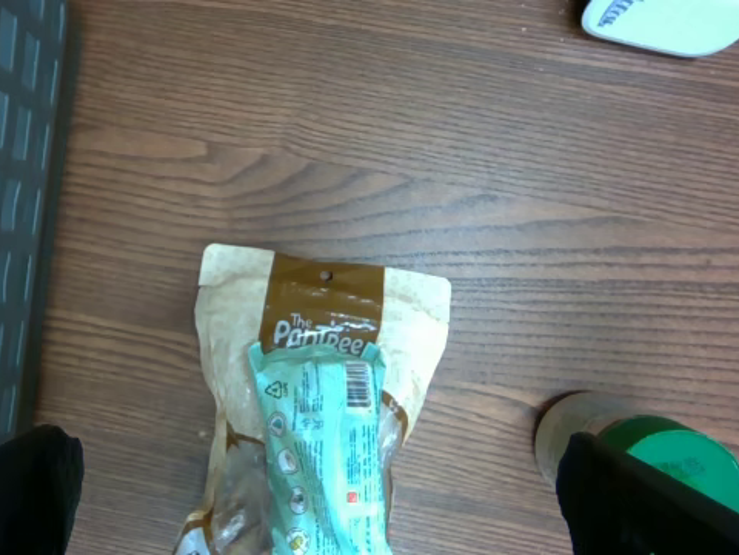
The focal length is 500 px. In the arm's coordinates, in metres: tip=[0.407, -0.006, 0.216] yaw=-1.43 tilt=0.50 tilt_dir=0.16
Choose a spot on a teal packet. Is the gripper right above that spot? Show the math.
Teal packet: at (317, 383)
Spot straight below the gripper: (314, 353)
Error right in the picture: about 0.002 m
Error up in the picture: about -0.014 m
Picture right, in the arm's axes = (cos(yaw), sin(yaw)) = (cos(-1.43), sin(-1.43)) = (0.140, -0.990)
Picture up, in the arm's axes = (-sin(yaw), cos(yaw)) = (0.990, 0.140)
Move = error right * picture right + error up * picture up = 0.002 * (0.140, -0.990) + (-0.014) * (0.990, 0.140) = (-0.014, -0.004) m
Goal = tip + move = (0.407, -0.006) + (-0.014, -0.004) = (0.393, -0.010) m
Distance to move = sqrt((-0.014)^2 + (-0.004)^2) = 0.015 m
Lined up (within 0.02 m)? 0.015 < 0.02, so yes
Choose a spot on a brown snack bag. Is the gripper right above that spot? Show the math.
Brown snack bag: at (284, 301)
Spot straight below the gripper: (314, 353)
Error right in the picture: about -0.018 m
Error up in the picture: about 0.028 m
Picture right, in the arm's axes = (cos(yaw), sin(yaw)) = (cos(-1.43), sin(-1.43)) = (0.140, -0.990)
Picture up, in the arm's axes = (-sin(yaw), cos(yaw)) = (0.990, 0.140)
Move = error right * picture right + error up * picture up = -0.018 * (0.140, -0.990) + 0.028 * (0.990, 0.140) = (0.025, 0.022) m
Goal = tip + move = (0.407, -0.006) + (0.025, 0.022) = (0.432, 0.016) m
Distance to move = sqrt(0.025^2 + 0.022^2) = 0.033 m
Lined up (within 0.02 m)? 0.033 >= 0.02, so no
